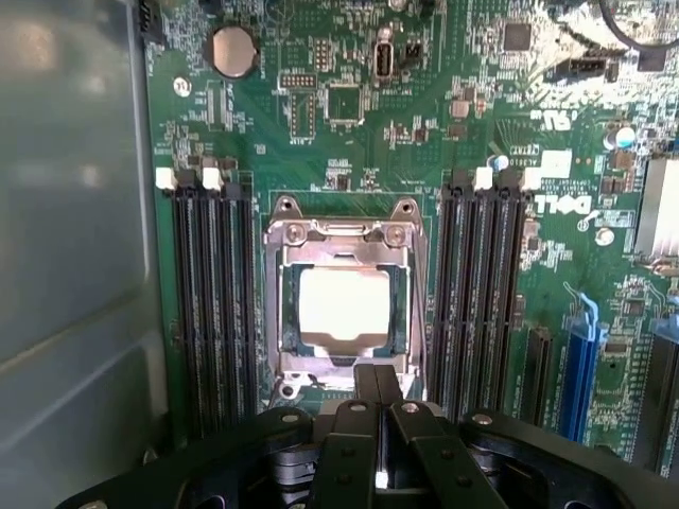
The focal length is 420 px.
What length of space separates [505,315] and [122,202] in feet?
0.589

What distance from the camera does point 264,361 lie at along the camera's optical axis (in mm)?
211

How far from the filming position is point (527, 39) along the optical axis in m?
0.176

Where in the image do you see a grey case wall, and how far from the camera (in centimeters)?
(73, 266), 14.4 centimeters

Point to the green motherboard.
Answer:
[350,138]

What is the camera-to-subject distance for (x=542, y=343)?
19.4 cm

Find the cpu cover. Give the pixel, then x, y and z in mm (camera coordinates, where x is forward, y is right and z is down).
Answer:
[342,235], at (190, 1, -11)

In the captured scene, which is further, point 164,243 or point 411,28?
point 164,243

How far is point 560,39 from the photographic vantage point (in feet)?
0.577

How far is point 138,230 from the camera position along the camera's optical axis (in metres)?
0.187

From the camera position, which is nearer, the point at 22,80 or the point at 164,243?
the point at 22,80

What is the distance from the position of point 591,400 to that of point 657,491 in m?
0.156

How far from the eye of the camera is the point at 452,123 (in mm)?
184

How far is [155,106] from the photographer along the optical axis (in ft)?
0.613

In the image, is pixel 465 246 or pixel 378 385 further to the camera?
pixel 465 246

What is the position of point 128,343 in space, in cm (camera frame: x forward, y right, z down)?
(18.2, -9.2, 3.7)

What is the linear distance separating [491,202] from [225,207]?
0.119 metres

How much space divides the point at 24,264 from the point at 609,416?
26.0 cm

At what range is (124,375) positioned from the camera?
18.3 cm

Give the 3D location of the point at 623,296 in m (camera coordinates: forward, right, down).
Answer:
(0.198, 0.136, 0.018)
